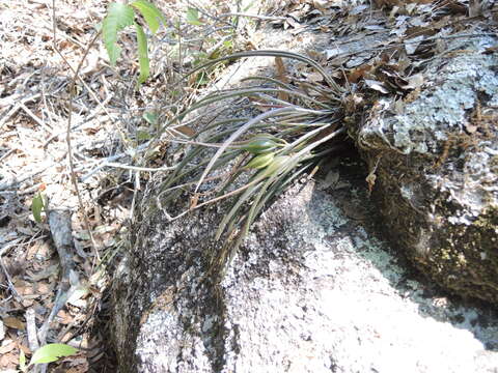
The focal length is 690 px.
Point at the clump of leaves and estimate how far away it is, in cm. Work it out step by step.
Location: (254, 146)
Edge pixels: (171, 219), (329, 76)
Size in pixels = sqrt((329 - 171)^2 + (219 - 76)^2) = 213 px
True size: about 31.0 cm
Distance = focal length * true size / size in pixels = 690 * 31.0 / 213 = 100.4 cm
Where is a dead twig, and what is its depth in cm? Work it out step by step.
Location: (65, 264)
Edge pixels: (44, 344), (65, 210)
Size in pixels = sqrt((65 - 44)^2 + (344 - 210)^2) = 136 px
True size: about 26.1 cm
Distance = focal length * true size / size in pixels = 690 * 26.1 / 136 = 132.4 cm
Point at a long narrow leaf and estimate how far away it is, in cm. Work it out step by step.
Location: (237, 136)
Edge pixels: (194, 191), (293, 108)
Size in pixels = sqrt((293 - 194)^2 + (191 - 108)^2) = 129 px
True size: about 17.2 cm
Distance = focal length * true size / size in pixels = 690 * 17.2 / 129 = 92.0 cm
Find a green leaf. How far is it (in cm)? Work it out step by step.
Location: (142, 54)
Edge pixels: (138, 24), (144, 81)
Size in pixels = sqrt((144 - 138)^2 + (81 - 24)^2) = 57 px
True size: about 7.9 cm
Distance = focal length * true size / size in pixels = 690 * 7.9 / 57 = 95.6 cm
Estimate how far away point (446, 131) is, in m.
0.88
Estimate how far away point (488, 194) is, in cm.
83.8
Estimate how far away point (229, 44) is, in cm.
145.0
